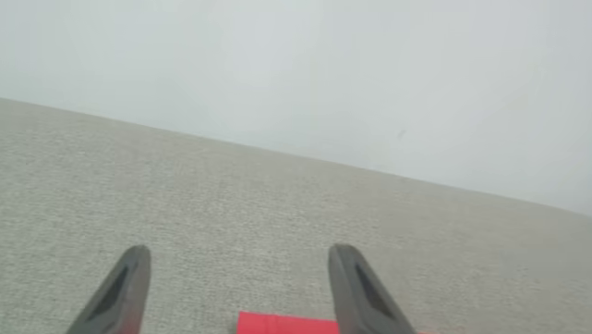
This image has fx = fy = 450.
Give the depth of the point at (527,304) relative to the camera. 30.0 centimeters
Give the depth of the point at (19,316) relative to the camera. 17.6 centimeters
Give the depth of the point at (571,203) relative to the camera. 71.4 centimeters
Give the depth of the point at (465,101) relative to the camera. 63.1 centimeters
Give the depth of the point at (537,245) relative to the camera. 39.3 centimeters
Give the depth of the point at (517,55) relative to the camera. 61.6 centimeters
